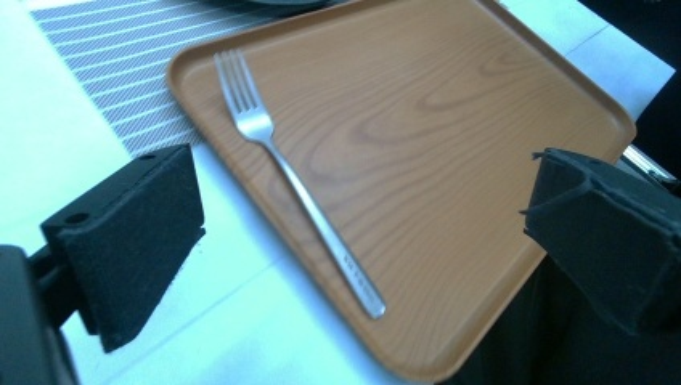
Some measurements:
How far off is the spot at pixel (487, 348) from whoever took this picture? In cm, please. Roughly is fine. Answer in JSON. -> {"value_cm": 21}
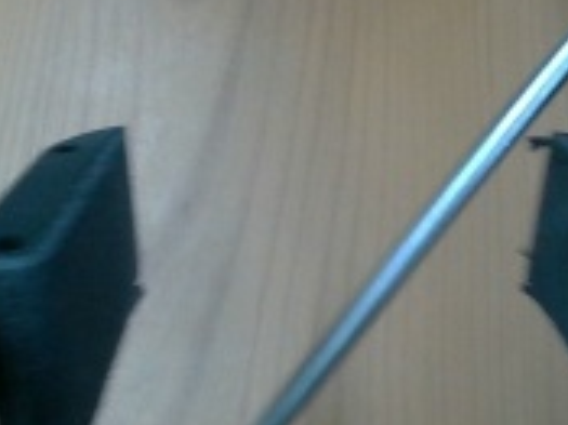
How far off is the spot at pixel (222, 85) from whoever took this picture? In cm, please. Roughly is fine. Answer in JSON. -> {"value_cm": 23}
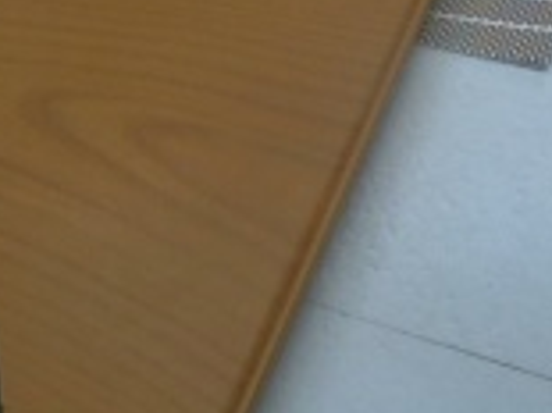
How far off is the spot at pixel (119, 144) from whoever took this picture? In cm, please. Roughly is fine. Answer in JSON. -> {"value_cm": 23}
